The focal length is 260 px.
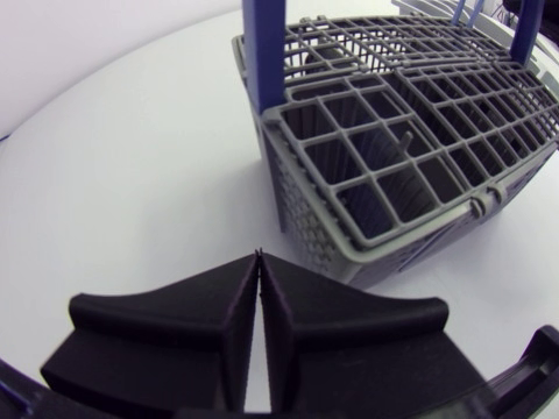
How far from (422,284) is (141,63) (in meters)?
0.509

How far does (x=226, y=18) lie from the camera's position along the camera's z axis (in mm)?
432

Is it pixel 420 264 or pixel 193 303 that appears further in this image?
pixel 420 264

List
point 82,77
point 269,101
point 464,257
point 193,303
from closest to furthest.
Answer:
point 193,303
point 269,101
point 464,257
point 82,77

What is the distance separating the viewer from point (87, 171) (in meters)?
0.252

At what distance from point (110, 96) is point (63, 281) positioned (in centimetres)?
29.7

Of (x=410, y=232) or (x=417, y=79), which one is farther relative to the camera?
(x=417, y=79)

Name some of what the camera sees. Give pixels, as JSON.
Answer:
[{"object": "thin grey stem", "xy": [408, 137]}]

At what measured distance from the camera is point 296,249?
0.191 m

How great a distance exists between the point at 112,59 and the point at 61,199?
36.6 cm

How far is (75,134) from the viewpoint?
293 millimetres

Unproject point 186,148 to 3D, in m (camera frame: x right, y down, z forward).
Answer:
(-0.094, -0.062, 0.253)

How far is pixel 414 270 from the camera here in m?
0.178

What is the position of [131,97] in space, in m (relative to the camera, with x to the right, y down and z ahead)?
(-0.216, -0.163, 0.316)

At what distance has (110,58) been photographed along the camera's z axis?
1.327 feet

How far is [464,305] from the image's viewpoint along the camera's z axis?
159mm

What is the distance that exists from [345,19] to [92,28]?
1.651 ft

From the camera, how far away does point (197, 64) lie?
33.8 cm
